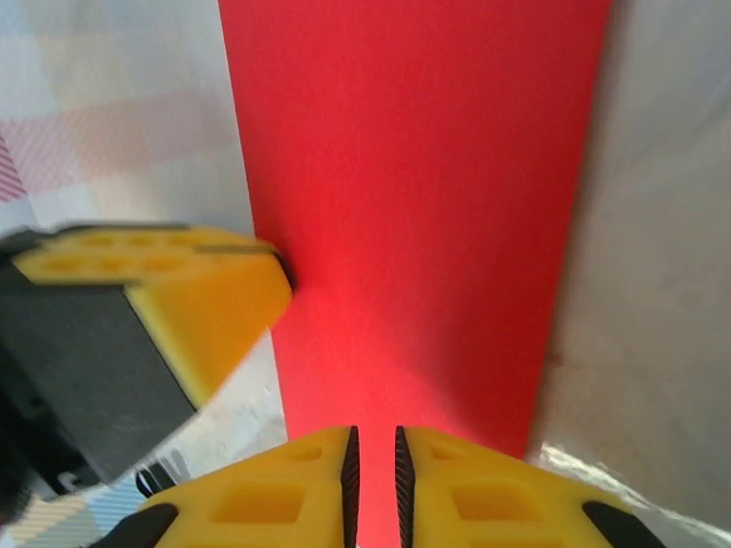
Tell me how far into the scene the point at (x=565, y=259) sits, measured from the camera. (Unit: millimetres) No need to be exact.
72 mm
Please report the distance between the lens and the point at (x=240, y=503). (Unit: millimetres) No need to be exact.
70 mm
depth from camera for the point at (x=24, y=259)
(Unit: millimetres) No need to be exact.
122 mm
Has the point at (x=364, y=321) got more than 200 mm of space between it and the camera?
Nope
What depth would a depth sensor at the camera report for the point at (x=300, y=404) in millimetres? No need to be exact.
167 mm
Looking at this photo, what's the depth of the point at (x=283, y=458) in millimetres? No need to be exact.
76 mm
